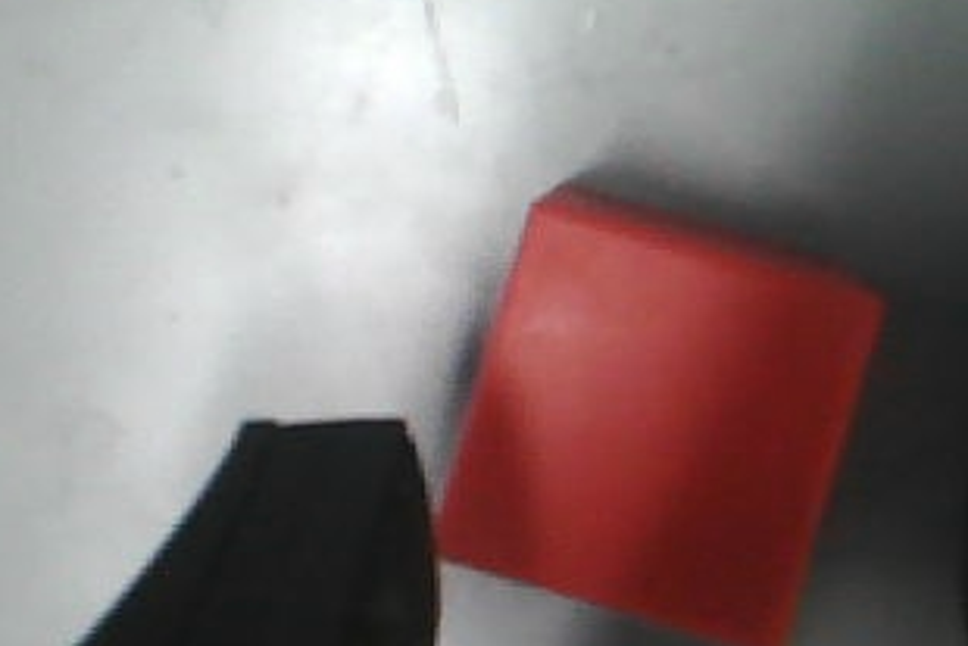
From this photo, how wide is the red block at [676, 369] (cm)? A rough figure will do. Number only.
4
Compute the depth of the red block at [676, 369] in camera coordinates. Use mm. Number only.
148
